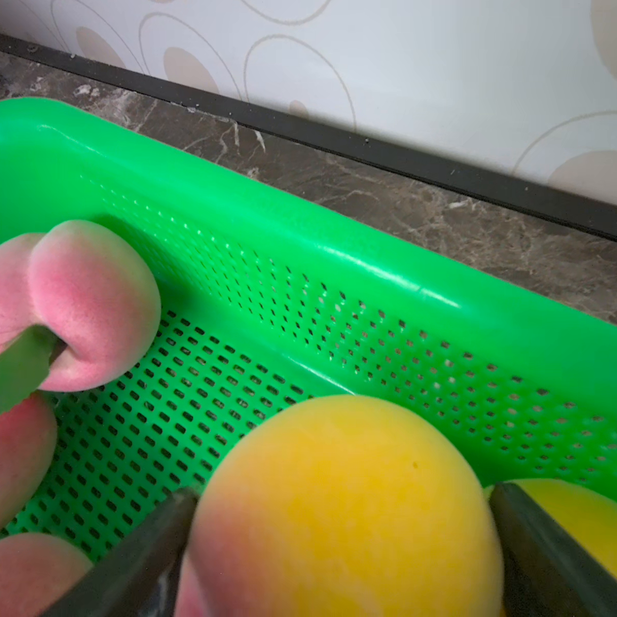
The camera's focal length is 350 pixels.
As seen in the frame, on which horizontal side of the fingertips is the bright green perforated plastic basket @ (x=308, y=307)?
left
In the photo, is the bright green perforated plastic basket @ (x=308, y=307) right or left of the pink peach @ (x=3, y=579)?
right
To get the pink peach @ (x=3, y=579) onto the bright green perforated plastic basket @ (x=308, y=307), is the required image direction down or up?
up
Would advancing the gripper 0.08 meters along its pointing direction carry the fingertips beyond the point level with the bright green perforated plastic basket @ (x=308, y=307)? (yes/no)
yes
